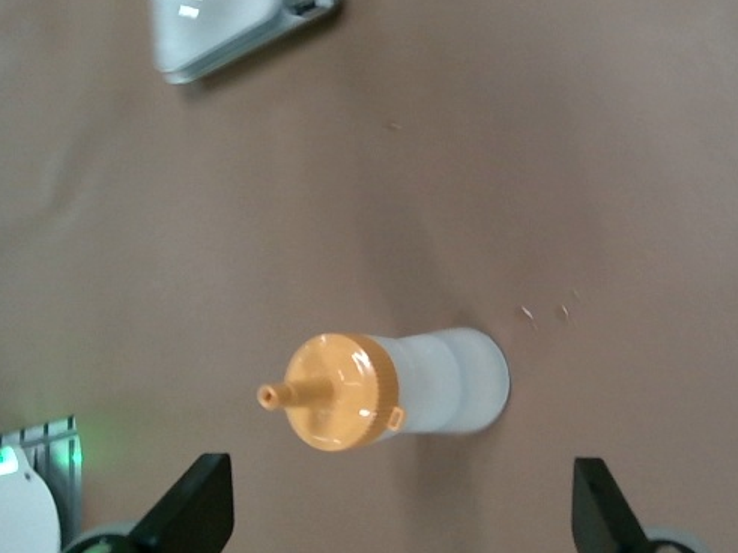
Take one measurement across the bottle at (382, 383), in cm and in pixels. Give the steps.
Real size: about 4.7 cm
Edges: (381, 337), (385, 438)
Size in pixels = sqrt((385 - 381)^2 + (438 - 337)^2) = 101 px
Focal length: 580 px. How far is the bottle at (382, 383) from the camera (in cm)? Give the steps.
Distance from the camera = focal length * real size / size in pixels = 580 * 4.7 / 101 = 27.0 cm
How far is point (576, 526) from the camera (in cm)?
14.4
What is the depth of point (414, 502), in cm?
40.5
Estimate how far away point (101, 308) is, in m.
0.589
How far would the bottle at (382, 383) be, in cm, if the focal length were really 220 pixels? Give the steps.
Distance from the camera = focal length * real size / size in pixels = 220 * 4.7 / 101 = 10.2 cm
